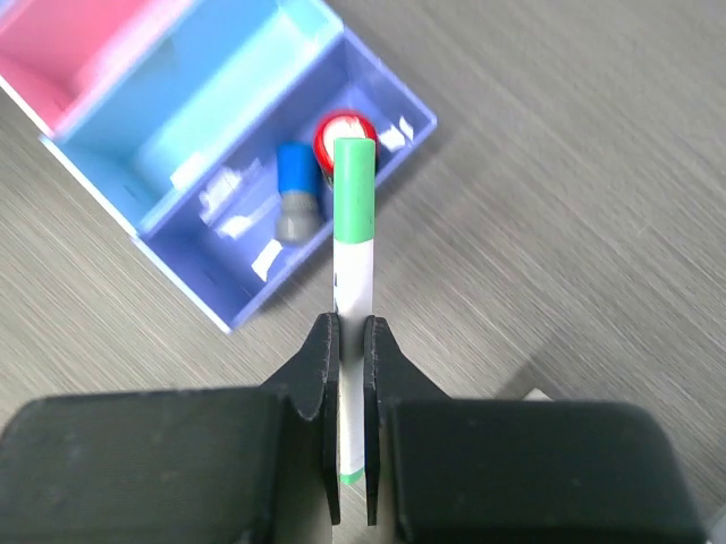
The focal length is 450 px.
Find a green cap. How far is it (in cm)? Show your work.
Pixel: (354, 155)
Edges: (354, 138), (354, 243)
Span in the image = 243 - 138 = 105 px
True span ≈ 3.0 cm
Distance from the camera = focal length × true span / span in the image = 450 × 3.0 / 105 = 12.9 cm
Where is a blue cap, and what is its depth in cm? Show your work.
Pixel: (298, 170)
Edges: (298, 143), (298, 190)
Span in the image = 190 - 143 = 47 px
True span ≈ 3.1 cm
Distance from the camera = focal length × true span / span in the image = 450 × 3.1 / 47 = 29.7 cm
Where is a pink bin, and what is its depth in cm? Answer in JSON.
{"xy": [66, 50], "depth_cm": 29.5}
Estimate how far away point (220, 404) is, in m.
0.036
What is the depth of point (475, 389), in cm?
31.4
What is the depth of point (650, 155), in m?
0.305
